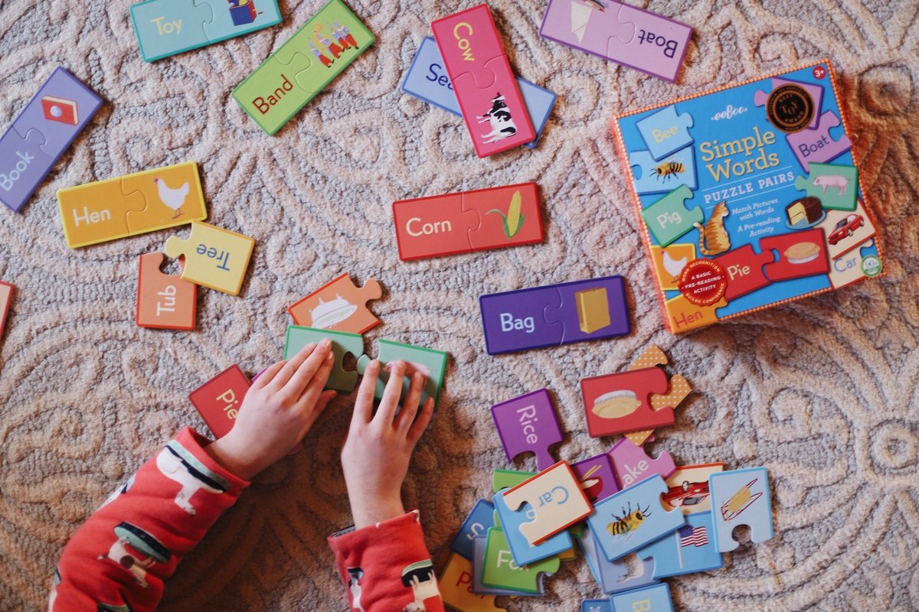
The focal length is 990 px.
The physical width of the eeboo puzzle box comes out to 18.1 cm.
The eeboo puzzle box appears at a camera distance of 73.2 cm.
